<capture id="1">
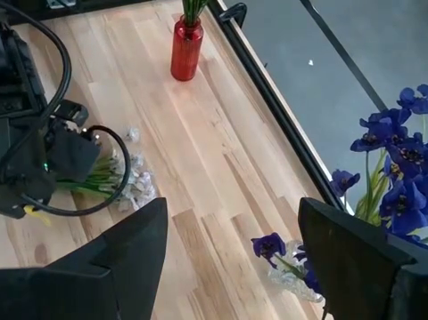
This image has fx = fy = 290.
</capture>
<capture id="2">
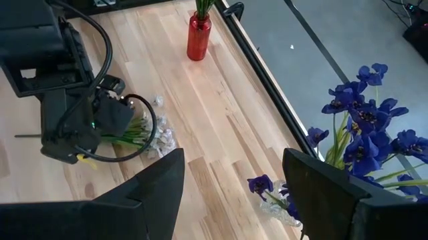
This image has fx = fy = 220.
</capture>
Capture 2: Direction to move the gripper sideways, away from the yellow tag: right.
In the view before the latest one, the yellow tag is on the left.
